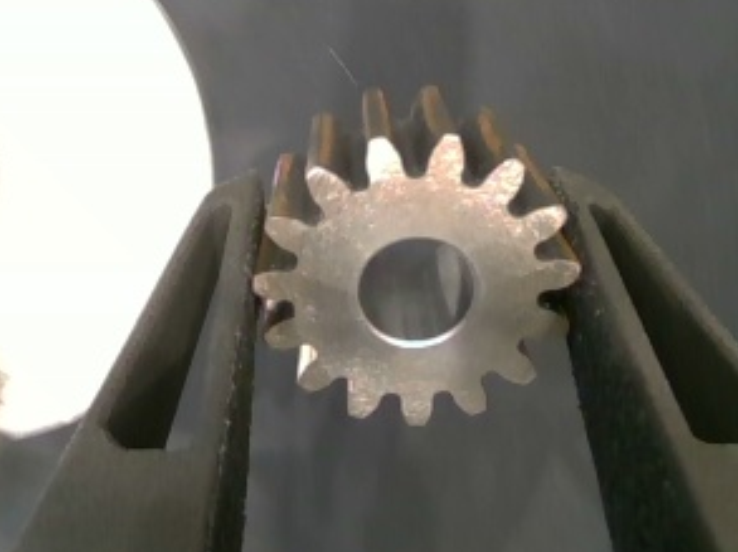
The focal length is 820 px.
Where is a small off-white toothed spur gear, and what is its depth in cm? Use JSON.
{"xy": [447, 212], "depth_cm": 9.8}
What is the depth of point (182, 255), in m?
0.100
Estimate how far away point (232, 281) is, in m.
0.097
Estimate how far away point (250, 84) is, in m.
0.184
